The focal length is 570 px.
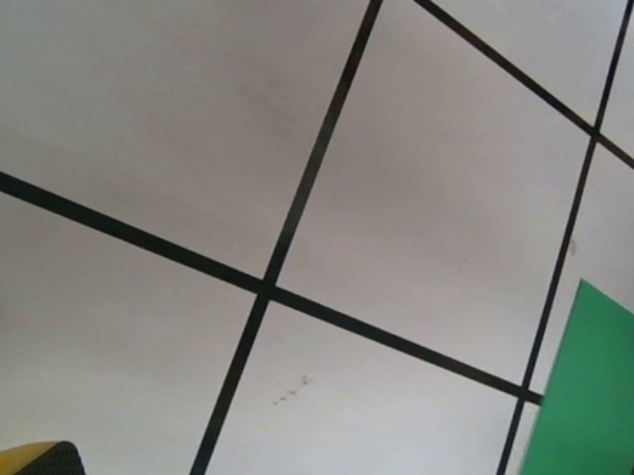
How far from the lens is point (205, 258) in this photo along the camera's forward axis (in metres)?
0.142

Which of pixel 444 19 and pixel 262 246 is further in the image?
pixel 444 19

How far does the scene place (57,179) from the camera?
0.421 feet

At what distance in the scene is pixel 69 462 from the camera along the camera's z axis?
0.092 meters

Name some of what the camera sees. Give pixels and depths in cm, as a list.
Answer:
- paper [610,447]: 20.4 cm

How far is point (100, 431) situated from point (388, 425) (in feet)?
0.257

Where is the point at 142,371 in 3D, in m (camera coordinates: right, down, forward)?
(-0.041, 0.031, 0.134)

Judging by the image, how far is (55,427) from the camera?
4.94 inches

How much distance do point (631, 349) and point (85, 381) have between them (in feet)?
0.638

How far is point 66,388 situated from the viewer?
0.416 feet

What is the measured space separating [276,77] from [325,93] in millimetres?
14

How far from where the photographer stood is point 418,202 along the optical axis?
170 mm

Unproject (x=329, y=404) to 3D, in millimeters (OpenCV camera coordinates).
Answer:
(4, 46, 155)

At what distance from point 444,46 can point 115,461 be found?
0.149m

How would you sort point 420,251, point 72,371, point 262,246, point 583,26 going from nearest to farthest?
1. point 72,371
2. point 262,246
3. point 420,251
4. point 583,26

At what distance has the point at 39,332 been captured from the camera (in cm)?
12.5

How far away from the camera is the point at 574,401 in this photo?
0.197 metres

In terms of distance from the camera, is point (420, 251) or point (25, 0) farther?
point (420, 251)
